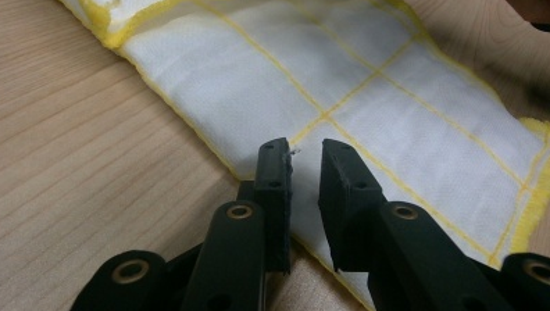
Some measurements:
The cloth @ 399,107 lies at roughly 15 cm from the camera.
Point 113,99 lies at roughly 12 cm from the camera.
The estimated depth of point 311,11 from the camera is 17 cm.
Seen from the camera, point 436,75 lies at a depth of 17 cm.
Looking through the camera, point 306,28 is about 17 cm away.
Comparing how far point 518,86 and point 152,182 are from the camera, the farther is point 518,86.
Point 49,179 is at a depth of 10 cm.
